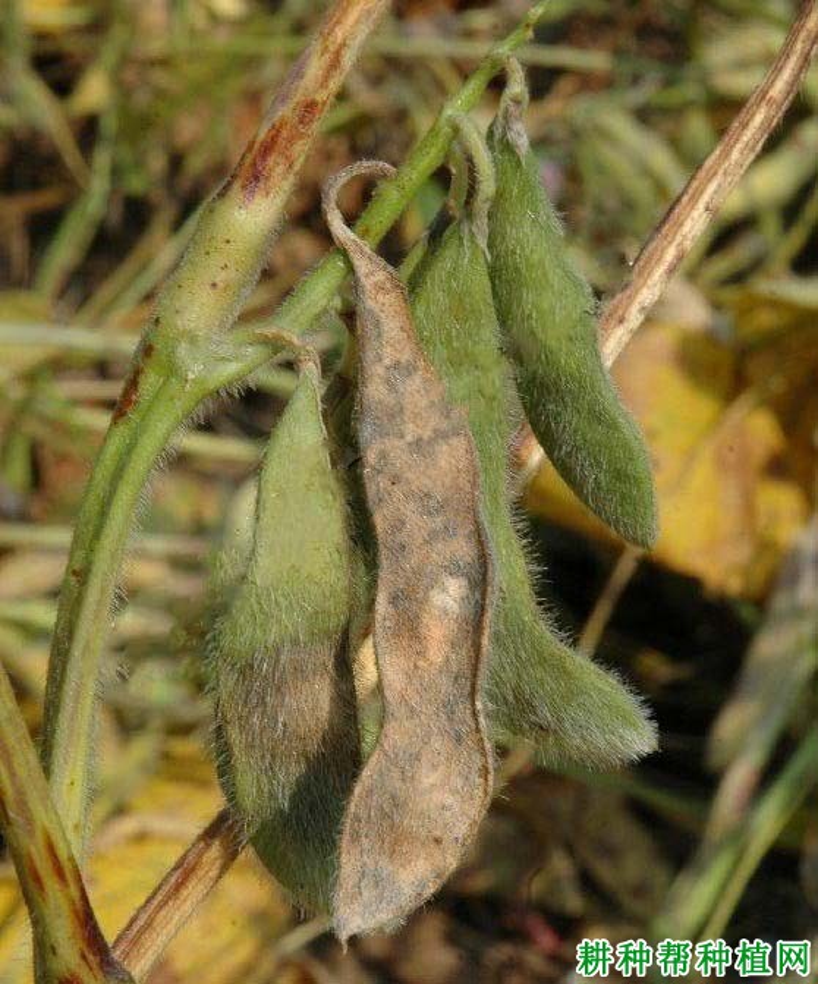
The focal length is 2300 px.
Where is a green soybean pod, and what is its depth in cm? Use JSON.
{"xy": [516, 621], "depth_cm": 16.1}
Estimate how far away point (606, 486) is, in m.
0.17
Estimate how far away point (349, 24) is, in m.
0.16
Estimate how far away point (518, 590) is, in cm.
16.1
